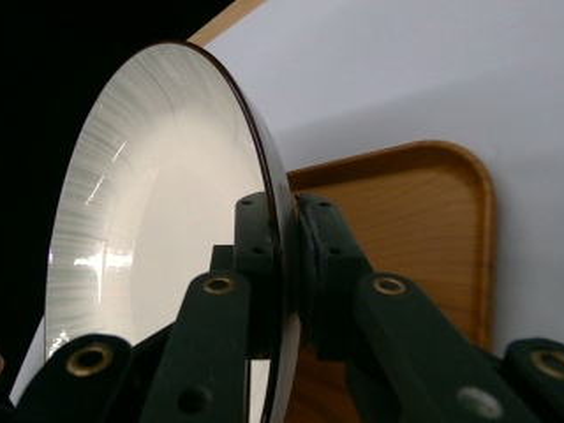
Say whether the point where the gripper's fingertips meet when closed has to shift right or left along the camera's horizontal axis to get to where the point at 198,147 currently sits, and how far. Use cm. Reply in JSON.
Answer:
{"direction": "left", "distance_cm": 3.5}

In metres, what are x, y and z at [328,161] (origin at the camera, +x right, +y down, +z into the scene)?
(0.028, -0.031, 0.240)

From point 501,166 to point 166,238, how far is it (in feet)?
0.483

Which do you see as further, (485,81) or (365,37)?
(365,37)

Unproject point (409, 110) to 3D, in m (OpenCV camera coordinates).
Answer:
(0.068, -0.055, 0.212)

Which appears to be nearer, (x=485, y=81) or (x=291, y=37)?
(x=485, y=81)

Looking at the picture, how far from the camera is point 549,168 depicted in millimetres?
154

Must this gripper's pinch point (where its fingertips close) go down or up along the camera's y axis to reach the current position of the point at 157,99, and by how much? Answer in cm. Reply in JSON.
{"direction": "up", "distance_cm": 5.8}

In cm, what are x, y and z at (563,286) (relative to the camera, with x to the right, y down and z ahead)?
(9.4, 2.5, 13.7)

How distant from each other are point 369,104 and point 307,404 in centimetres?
17.0

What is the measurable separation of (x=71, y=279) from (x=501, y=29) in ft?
0.832

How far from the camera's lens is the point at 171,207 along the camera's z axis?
17.2 centimetres

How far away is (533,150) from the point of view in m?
0.160

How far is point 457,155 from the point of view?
16.8cm

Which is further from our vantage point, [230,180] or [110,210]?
[110,210]

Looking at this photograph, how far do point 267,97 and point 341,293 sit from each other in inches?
10.77

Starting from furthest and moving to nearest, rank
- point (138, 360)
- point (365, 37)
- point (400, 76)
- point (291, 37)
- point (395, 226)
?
point (291, 37) > point (365, 37) > point (400, 76) > point (395, 226) > point (138, 360)

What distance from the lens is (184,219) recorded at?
16.5 cm

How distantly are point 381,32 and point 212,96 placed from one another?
6.40 inches

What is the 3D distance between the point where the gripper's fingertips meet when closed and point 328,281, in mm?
40

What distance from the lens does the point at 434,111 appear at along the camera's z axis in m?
0.201

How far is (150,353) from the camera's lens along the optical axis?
62 millimetres

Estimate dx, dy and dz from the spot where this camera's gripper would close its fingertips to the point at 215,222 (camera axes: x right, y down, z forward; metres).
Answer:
(-0.026, -0.004, 0.039)

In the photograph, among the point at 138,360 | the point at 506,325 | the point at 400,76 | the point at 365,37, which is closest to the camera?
the point at 138,360

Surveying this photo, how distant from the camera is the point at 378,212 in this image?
195 millimetres

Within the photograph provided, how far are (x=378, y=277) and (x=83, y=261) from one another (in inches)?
7.00

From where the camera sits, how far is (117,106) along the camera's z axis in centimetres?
17.5
